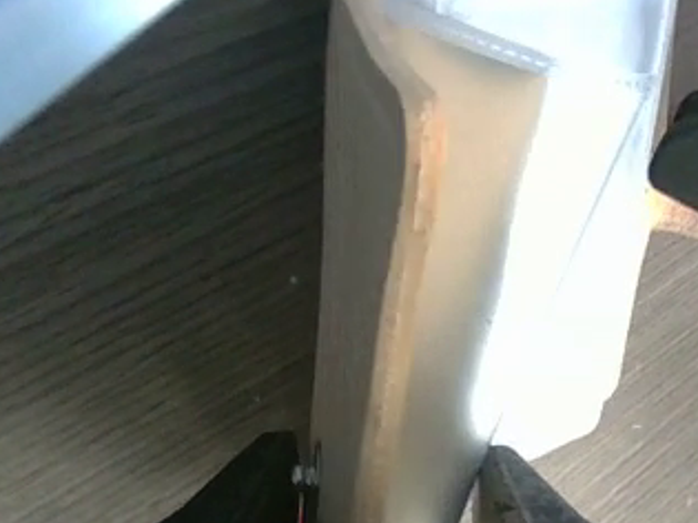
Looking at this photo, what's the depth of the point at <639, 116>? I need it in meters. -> 0.186 m
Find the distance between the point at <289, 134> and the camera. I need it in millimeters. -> 145 mm
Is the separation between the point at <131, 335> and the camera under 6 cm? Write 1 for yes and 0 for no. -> 0
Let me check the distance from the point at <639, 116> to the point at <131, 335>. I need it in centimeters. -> 10.7 cm
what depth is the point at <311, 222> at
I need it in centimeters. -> 15.3 cm
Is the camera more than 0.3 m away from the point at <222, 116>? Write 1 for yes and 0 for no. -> 0
